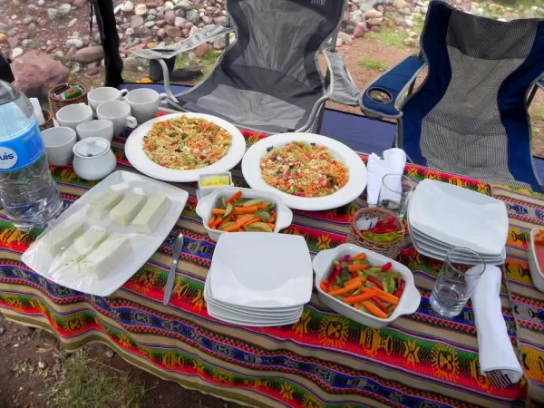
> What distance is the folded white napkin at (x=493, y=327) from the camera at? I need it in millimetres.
Around 1069 millimetres.
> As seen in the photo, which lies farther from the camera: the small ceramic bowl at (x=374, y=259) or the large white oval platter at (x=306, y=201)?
The large white oval platter.
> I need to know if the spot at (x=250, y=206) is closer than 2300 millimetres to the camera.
Yep.
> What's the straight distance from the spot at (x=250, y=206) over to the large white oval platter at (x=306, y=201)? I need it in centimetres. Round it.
Around 14 centimetres.
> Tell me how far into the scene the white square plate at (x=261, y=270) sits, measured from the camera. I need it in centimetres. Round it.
Around 108 centimetres.
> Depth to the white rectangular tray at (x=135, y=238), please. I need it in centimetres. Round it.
Around 119 centimetres.
